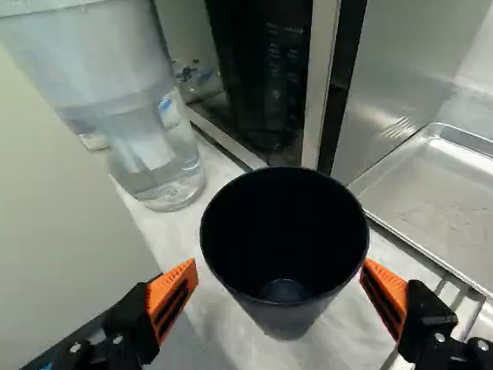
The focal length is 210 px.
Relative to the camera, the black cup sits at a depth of 196 mm.
